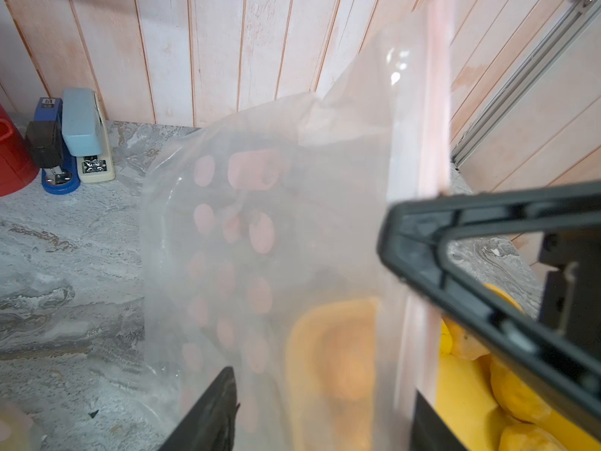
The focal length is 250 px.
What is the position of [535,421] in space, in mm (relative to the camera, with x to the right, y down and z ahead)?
(278, 217, 283)

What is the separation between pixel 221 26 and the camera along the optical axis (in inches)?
15.16

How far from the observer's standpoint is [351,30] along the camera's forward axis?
0.432 m

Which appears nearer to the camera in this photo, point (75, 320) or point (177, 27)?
point (75, 320)

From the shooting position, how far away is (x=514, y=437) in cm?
27.3

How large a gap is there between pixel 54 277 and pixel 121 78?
0.932ft

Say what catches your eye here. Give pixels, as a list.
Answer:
- pink zip strip (438,113)

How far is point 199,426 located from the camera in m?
0.066

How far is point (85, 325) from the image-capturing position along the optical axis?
10.39 inches

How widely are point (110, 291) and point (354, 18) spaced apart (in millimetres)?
508

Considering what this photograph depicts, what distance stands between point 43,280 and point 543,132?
890 mm

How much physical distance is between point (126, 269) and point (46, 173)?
0.155 metres

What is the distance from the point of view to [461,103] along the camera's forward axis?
1.972ft

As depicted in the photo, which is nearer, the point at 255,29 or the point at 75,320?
the point at 75,320

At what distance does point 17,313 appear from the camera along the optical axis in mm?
257

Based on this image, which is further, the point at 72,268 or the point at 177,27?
the point at 177,27

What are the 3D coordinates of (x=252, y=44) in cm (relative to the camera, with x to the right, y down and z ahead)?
(-7.6, -26.9, 41.1)

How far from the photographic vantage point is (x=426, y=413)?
65 millimetres
